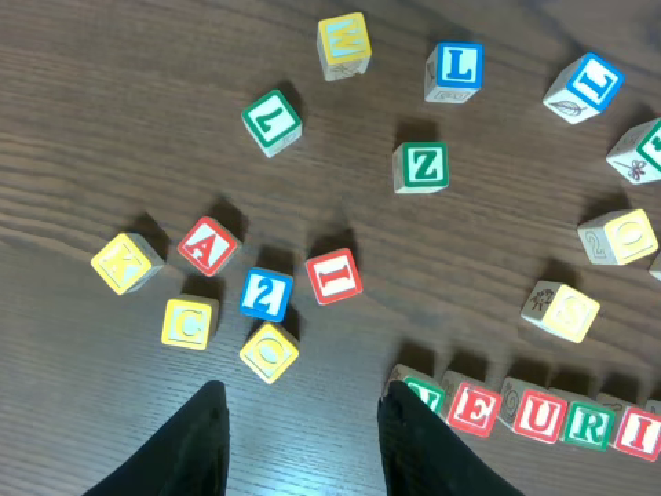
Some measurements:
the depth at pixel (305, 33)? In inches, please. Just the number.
12.7
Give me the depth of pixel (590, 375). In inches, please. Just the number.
13.3
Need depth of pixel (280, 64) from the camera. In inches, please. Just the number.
12.7
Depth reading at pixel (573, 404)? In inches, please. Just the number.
12.0
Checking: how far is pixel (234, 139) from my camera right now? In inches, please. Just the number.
12.6
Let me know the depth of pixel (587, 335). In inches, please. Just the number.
13.3
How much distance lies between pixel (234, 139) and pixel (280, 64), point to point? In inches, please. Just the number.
2.5
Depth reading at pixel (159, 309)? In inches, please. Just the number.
12.4
